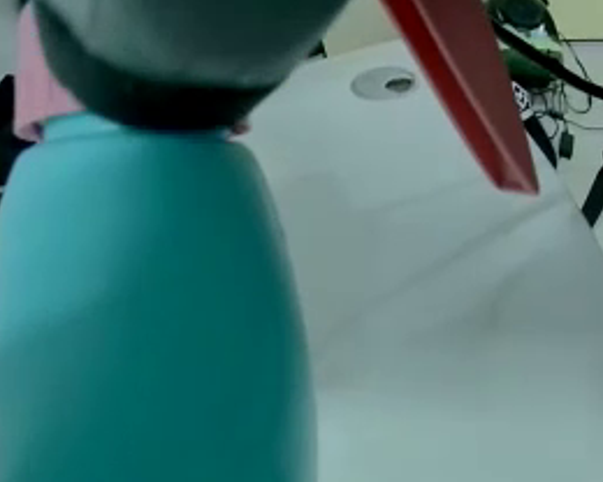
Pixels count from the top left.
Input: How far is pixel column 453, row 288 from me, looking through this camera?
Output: around 23.6 centimetres
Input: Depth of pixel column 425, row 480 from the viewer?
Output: around 16.9 centimetres
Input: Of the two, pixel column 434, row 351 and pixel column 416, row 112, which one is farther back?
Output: pixel column 416, row 112
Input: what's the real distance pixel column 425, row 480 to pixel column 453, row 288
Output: around 11.5 centimetres
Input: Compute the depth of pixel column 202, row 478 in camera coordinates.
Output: around 4.4 centimetres
